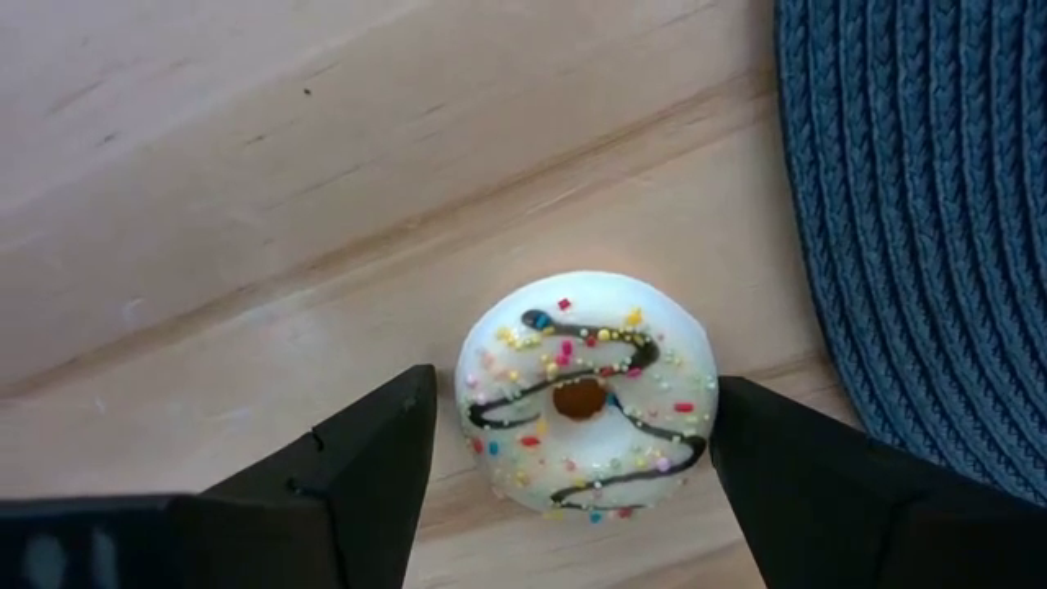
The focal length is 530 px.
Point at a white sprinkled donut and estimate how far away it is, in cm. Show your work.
Location: (584, 393)
Edge pixels: (462, 416), (714, 376)
Apparent size = √((714 - 462)² + (416 - 376)²) = 255 px
True size ≈ 4.4 cm
Distance from the camera = focal length × true size / apparent size = 530 × 4.4 / 255 = 9.1 cm
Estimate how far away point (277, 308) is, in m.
0.102
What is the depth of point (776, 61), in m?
0.086
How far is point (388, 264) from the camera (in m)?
0.099
